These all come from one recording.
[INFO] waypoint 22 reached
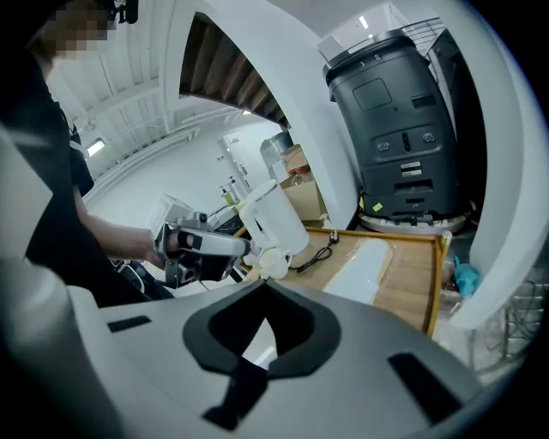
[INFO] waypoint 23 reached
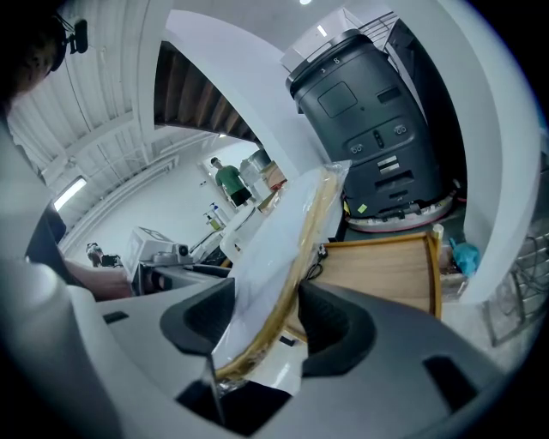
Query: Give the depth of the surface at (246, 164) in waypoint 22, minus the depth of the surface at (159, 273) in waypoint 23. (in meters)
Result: 3.25
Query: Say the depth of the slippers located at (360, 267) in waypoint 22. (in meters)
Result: 0.25
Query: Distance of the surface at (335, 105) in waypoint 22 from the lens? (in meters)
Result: 0.78
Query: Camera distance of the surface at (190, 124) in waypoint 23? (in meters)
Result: 1.69
